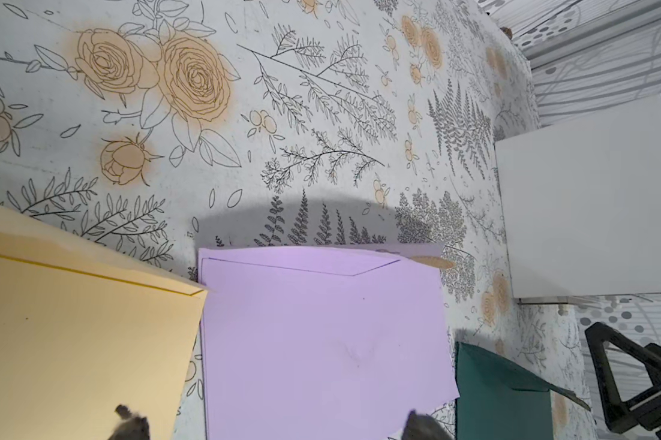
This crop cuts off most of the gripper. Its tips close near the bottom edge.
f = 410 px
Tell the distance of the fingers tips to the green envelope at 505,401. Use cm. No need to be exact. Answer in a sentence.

Distance is 37 centimeters.

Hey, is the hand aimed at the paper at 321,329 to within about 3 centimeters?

no

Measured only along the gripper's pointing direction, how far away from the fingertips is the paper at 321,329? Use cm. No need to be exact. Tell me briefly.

Something like 11 centimeters.

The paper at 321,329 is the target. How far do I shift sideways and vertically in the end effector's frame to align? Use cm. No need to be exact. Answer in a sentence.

Shift 3 centimeters right and 7 centimeters down.

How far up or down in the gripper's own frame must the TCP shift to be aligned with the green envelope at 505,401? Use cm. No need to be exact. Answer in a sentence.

Go 23 centimeters down.

